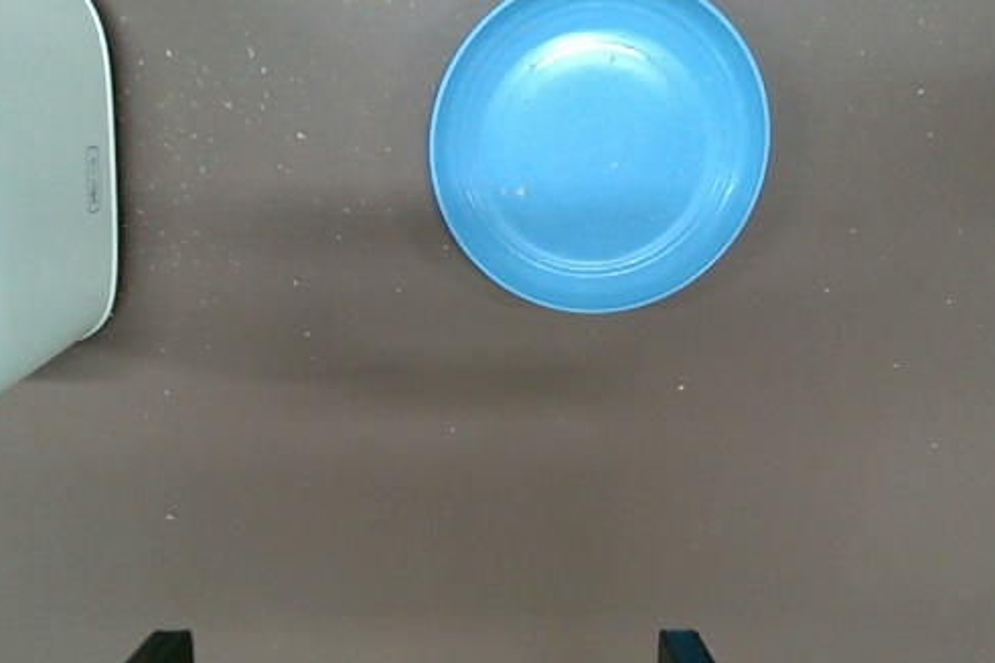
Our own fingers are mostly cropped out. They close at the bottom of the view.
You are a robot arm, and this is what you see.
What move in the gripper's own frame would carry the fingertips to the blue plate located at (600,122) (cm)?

8 centimeters to the right, then 17 centimeters up, then 32 centimeters forward

